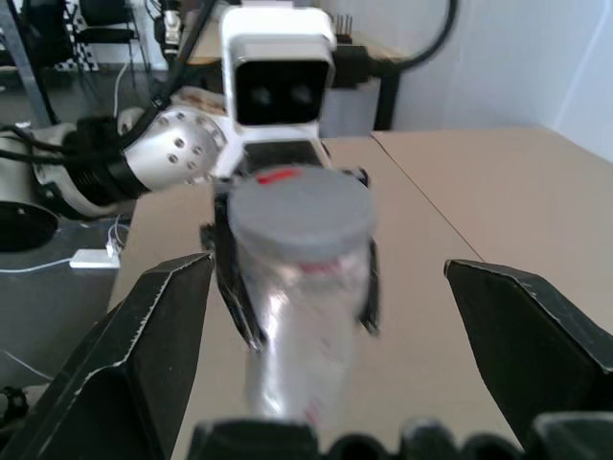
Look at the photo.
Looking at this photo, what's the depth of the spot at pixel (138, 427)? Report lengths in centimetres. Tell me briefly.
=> The spot at pixel (138, 427) sits about 6.3 cm away.
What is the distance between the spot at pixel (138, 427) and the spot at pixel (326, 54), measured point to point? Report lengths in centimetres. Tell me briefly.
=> They're about 13.2 cm apart.
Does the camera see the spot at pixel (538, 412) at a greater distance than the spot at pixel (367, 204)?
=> no
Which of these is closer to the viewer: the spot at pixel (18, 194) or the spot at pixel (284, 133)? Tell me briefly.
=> Looks like the spot at pixel (284, 133).
